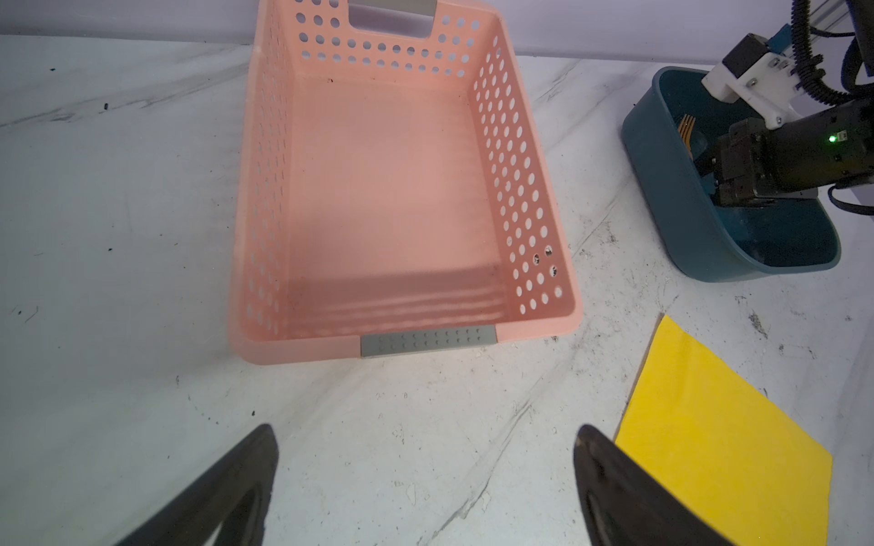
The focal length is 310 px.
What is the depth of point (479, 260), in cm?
29.1
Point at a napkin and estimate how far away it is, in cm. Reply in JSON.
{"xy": [724, 454], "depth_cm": 27.7}
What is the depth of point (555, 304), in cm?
22.0
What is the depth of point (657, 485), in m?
0.069
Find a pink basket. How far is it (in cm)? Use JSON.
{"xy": [393, 189], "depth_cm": 29.7}
